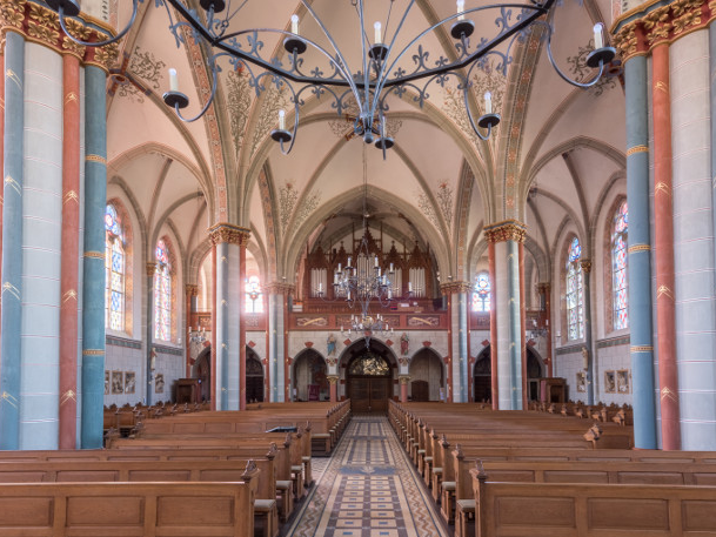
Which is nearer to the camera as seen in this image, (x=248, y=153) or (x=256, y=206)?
(x=248, y=153)

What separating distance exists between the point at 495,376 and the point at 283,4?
11.2 meters

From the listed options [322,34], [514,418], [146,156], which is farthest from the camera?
[146,156]

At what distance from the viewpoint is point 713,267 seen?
23.3 feet

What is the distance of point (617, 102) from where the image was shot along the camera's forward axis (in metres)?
17.3

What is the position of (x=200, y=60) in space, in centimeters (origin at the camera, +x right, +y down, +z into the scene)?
(-366, -483, 1475)

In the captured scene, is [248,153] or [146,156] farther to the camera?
[146,156]

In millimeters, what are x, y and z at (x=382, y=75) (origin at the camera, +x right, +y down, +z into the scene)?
(262, -2044, 6717)

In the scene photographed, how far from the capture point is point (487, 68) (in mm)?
15753

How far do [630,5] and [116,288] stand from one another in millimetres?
20205

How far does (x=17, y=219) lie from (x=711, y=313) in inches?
310

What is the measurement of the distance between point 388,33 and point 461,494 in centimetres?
1286

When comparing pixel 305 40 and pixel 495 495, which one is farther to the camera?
pixel 305 40

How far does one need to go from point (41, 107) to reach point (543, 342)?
88.4 feet

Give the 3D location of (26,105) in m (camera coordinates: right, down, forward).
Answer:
(-3.90, -1.92, 7.49)

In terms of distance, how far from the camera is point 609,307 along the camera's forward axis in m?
23.9

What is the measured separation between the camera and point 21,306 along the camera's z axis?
23.8 feet

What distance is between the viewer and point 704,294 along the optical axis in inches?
280

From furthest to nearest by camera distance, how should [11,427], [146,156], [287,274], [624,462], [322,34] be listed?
[287,274] → [146,156] → [322,34] → [11,427] → [624,462]

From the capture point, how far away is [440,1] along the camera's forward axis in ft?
49.1

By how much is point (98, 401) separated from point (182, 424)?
182 inches

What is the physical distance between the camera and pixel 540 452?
749 centimetres

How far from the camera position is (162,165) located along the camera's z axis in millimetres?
22999
